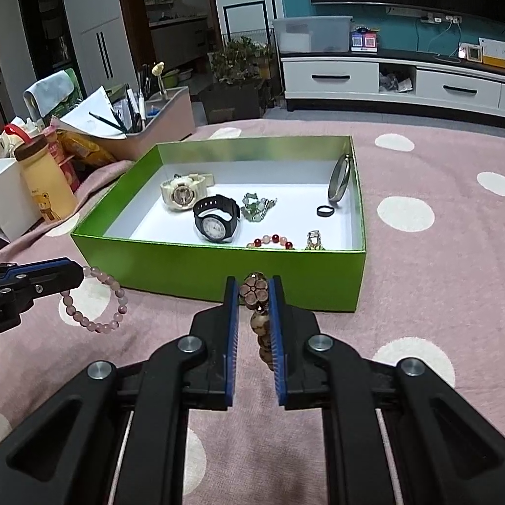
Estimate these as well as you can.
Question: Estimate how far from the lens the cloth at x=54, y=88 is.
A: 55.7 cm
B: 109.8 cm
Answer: A

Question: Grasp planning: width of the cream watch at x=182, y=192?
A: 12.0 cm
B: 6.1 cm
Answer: B

